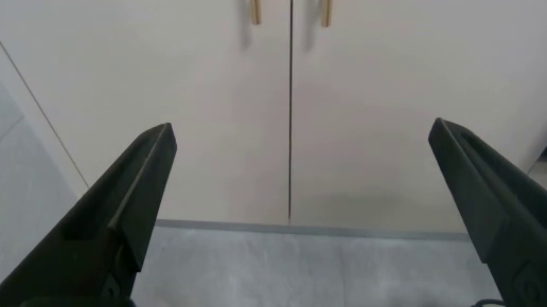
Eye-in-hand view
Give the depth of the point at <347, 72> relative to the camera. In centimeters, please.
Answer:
44 cm
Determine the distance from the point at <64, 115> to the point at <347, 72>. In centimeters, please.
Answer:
42 cm
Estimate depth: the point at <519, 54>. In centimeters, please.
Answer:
41 cm
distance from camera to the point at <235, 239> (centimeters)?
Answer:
77 cm
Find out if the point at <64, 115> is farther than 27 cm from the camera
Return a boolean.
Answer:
true
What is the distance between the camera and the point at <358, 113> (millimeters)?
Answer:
486 mm
